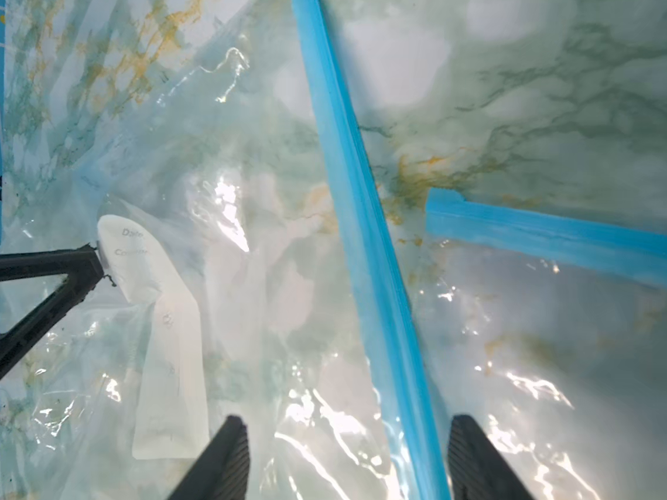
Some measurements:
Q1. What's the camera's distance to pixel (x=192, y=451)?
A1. The camera is separated from pixel (x=192, y=451) by 22.5 centimetres.

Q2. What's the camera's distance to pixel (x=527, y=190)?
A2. The camera is separated from pixel (x=527, y=190) by 11.6 centimetres.

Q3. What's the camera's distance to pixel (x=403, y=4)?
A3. The camera is separated from pixel (x=403, y=4) by 13.8 centimetres.

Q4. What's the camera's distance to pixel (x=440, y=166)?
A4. The camera is separated from pixel (x=440, y=166) by 13.2 centimetres.

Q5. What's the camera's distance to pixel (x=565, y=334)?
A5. The camera is separated from pixel (x=565, y=334) by 11.2 centimetres.

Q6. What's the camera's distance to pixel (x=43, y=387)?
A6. The camera is separated from pixel (x=43, y=387) by 37.9 centimetres.

